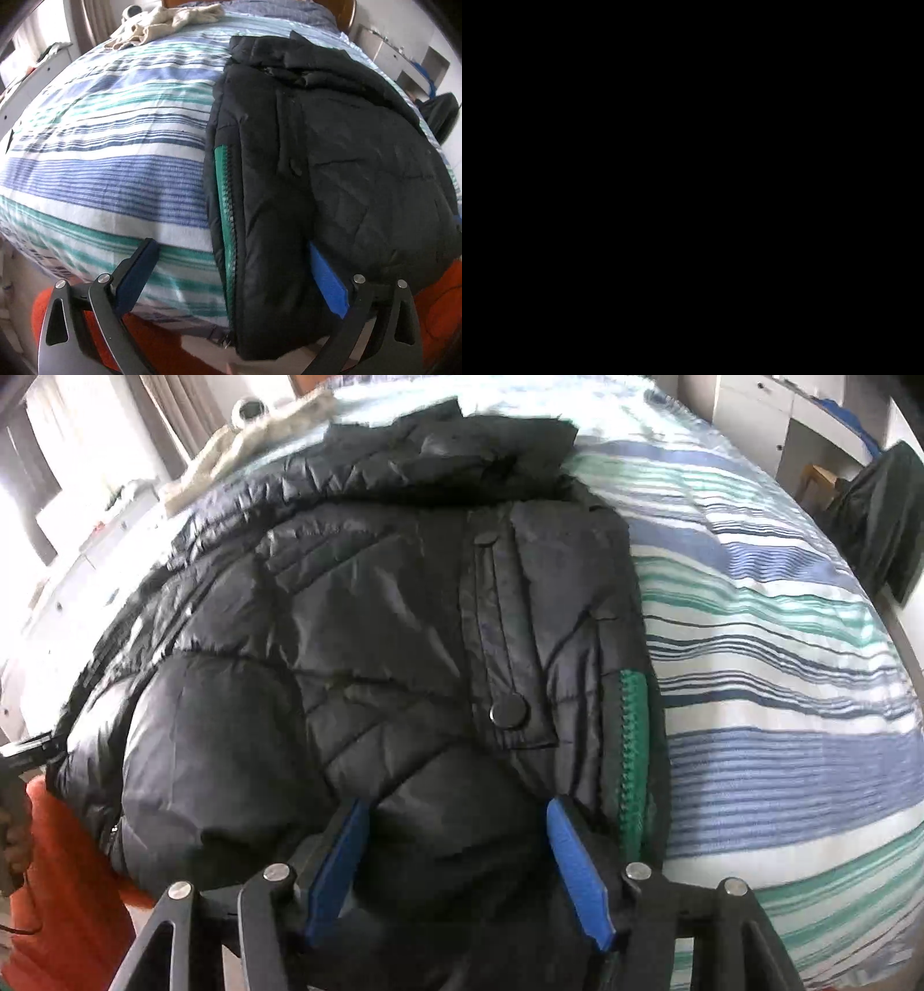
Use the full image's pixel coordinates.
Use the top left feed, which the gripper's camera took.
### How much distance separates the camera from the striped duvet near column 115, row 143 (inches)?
5.6 inches.

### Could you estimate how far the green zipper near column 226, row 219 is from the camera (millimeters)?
100 millimeters.

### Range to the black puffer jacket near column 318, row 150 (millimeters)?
130 millimeters.

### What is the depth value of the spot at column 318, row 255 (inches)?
3.4 inches.

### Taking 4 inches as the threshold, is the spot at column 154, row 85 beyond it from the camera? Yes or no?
Yes.

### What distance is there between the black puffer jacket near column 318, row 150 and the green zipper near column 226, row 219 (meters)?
0.093 meters.

